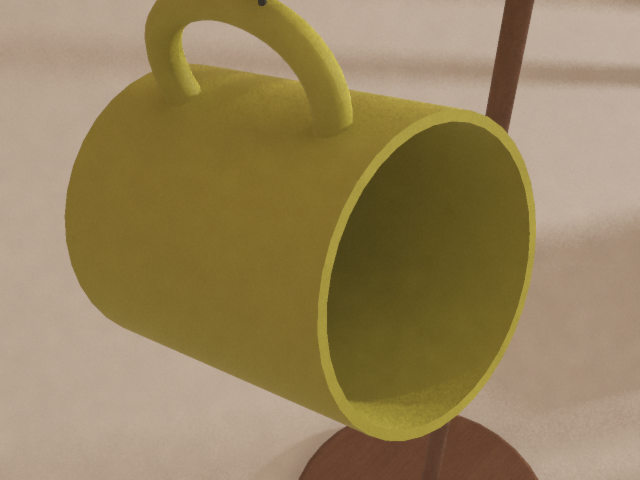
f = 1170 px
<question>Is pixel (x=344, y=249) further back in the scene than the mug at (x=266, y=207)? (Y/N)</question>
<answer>Y</answer>
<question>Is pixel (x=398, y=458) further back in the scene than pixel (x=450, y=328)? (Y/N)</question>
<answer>Y</answer>
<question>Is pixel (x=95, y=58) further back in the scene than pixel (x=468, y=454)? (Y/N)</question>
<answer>Y</answer>
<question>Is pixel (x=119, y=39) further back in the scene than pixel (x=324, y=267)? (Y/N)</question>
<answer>Y</answer>
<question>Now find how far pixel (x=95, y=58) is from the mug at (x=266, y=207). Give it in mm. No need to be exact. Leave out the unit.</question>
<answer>715</answer>
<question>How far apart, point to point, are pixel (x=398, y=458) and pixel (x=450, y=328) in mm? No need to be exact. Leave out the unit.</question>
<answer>397</answer>
